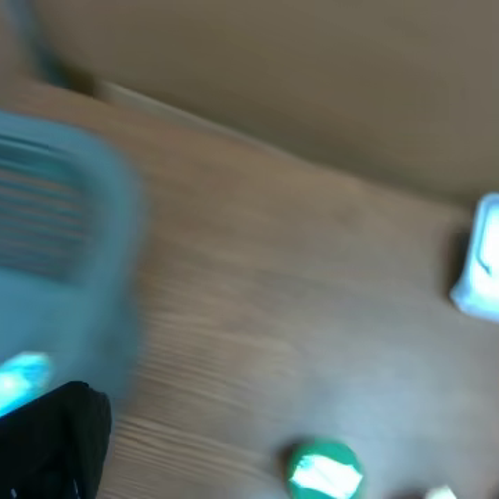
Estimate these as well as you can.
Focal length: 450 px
Projected onto the approach axis, the distance from the fingertips to the green lid at pixel <325, 471> comes to 201 millimeters.
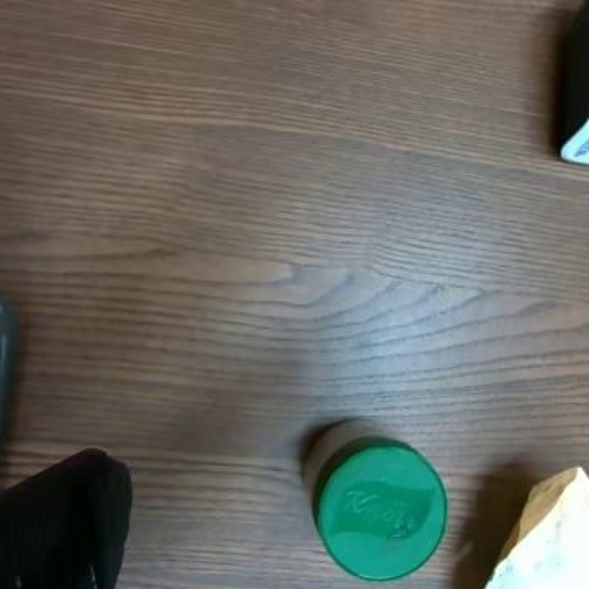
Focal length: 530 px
Projected onto the approach axis, the distance from the fingertips to the green lid at pixel <382, 499> comes to 118 millimeters.
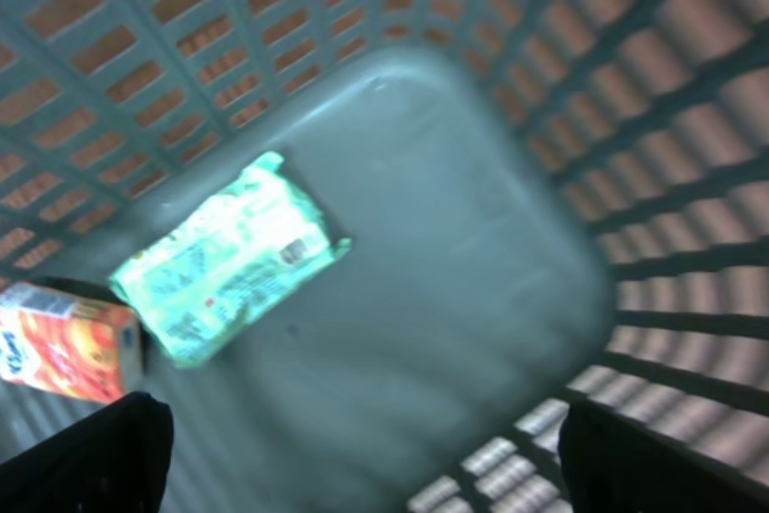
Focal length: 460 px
Projected onto the approach axis, the distance from the fingertips to the orange packet at pixel <66, 337> comes to 129 millimeters.
